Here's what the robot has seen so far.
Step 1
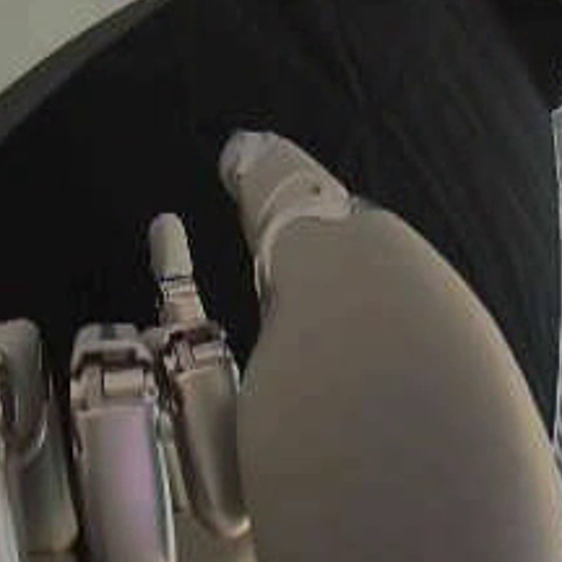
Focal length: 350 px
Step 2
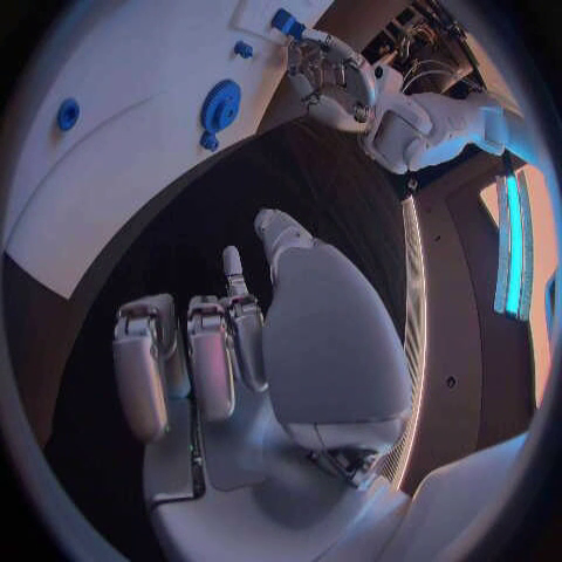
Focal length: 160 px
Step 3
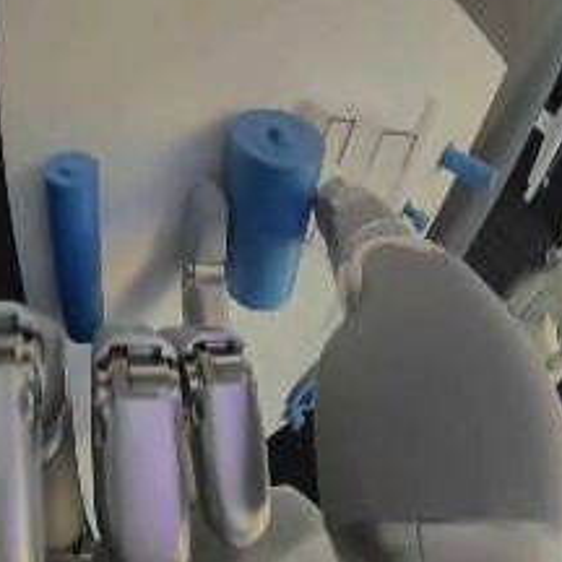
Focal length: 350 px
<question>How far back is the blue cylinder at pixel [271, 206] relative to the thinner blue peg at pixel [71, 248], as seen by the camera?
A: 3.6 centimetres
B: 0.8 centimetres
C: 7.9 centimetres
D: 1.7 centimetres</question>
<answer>A</answer>
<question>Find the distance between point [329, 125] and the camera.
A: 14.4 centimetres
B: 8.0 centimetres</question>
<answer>A</answer>
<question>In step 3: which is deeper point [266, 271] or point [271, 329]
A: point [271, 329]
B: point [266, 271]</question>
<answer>A</answer>
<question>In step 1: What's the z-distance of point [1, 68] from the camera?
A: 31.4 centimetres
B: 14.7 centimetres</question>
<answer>B</answer>
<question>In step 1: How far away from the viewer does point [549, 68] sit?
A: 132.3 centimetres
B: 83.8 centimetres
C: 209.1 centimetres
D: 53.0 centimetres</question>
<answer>C</answer>
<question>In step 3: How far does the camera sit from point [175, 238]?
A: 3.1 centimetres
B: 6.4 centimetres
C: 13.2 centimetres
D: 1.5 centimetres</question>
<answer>C</answer>
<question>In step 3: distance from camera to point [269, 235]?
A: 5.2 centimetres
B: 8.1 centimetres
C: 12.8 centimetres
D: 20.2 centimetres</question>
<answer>C</answer>
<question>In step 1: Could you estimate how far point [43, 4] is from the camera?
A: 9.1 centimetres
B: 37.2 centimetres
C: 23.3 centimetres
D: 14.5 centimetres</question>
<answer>D</answer>
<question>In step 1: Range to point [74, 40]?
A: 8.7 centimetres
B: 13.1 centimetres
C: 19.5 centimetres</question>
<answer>C</answer>
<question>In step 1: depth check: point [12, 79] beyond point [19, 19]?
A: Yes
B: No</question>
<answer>A</answer>
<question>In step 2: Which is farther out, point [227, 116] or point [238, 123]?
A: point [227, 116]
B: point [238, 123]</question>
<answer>B</answer>
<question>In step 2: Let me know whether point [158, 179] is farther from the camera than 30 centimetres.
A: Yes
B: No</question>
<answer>B</answer>
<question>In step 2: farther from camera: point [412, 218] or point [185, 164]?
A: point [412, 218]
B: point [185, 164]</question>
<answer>A</answer>
